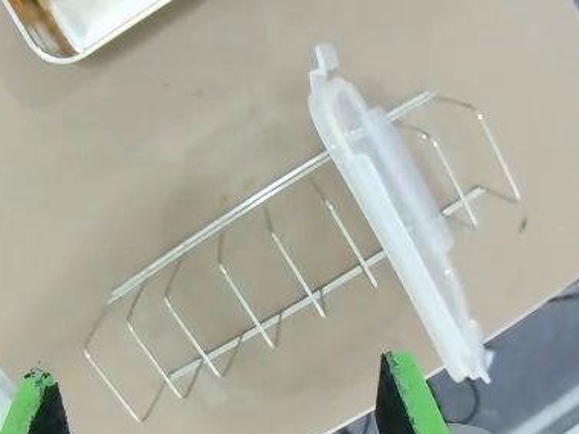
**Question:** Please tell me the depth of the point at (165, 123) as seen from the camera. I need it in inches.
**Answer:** 16.3

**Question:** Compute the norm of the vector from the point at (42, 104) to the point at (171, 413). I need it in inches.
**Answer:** 11.2

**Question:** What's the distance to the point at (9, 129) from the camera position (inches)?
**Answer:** 16.1

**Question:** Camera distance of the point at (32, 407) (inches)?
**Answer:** 4.3

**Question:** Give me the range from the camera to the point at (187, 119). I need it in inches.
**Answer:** 16.3

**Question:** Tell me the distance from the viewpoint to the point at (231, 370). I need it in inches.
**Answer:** 17.9

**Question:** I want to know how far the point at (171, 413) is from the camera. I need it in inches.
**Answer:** 18.2

